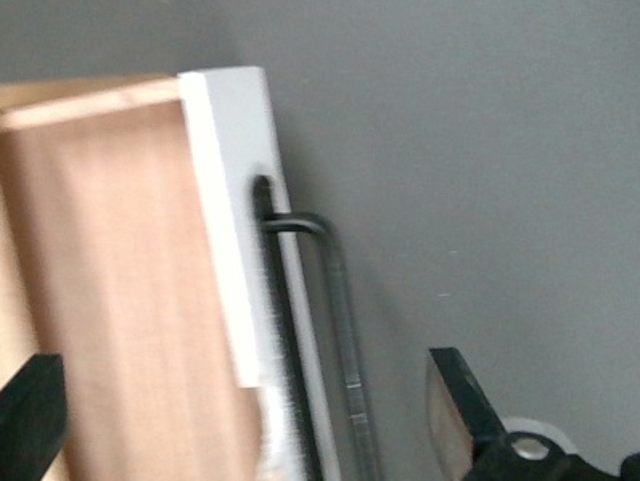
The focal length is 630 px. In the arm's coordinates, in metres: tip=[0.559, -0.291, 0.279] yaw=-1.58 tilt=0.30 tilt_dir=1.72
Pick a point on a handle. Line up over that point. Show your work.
Handle: pixel (335, 274)
Spot straight below the gripper: (393, 190)
Offset right in the image ≈ -0.009 m
Offset up in the image ≈ -0.015 m
Image right, in the arm's axes = (cos(yaw), sin(yaw)) = (cos(-1.58), sin(-1.58)) = (-0.009, -1.000)
Image up, in the arm's axes = (-sin(yaw), cos(yaw)) = (1.000, -0.009)
Move = offset right × image right + offset up × image up = -0.009 × (-0.009, -1.000) + (-0.015) × (1.000, -0.009) = (-0.015, 0.009) m
New position = tip + move = (0.559, -0.291) + (-0.015, 0.009) = (0.544, -0.282) m
Distance to move = √((-0.015)² + 0.009²) = 0.017 m
Lined up to begin with (within 0.02 m)? 0.017 < 0.02, so yes
